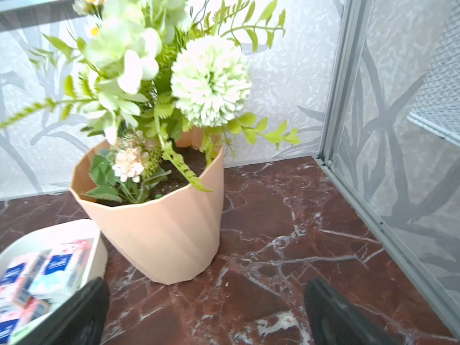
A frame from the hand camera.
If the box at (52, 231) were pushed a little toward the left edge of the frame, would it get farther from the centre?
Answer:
Yes
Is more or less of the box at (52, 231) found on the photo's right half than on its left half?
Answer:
Less
